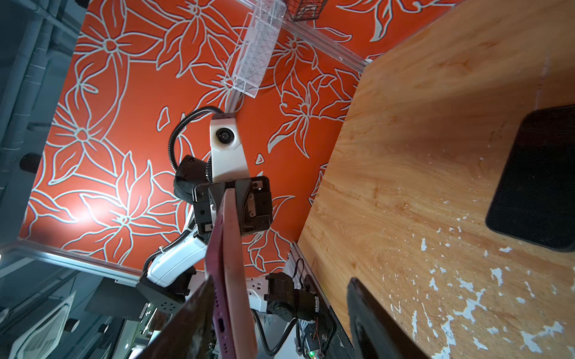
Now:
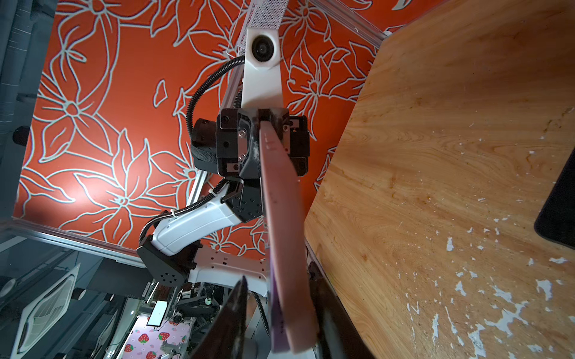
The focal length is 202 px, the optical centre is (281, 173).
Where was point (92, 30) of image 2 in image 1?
[105, 66]
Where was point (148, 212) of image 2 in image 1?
[148, 231]
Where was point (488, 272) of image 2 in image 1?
[454, 267]
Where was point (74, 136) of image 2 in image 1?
[82, 160]
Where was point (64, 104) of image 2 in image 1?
[75, 131]
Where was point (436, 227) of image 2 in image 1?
[412, 230]
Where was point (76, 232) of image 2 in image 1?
[78, 251]
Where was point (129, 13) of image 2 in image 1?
[138, 50]
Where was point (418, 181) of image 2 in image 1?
[396, 190]
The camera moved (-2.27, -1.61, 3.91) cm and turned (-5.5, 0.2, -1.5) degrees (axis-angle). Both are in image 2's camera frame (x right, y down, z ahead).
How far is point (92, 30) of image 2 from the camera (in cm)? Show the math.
In image 1: (105, 66)
Lens distortion: small, but non-square pixels can throw off triangulation
Estimated depth ≈ 59.5 cm
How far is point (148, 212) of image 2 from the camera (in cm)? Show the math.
In image 1: (148, 231)
Lens distortion: small
Without the rotation = (148, 231) rotated by (5.5, -0.2, 1.5) degrees = (149, 207)
Shift in y = 207 − 212 = -5 px, too small to triangulate
Estimated depth ≈ 72.4 cm
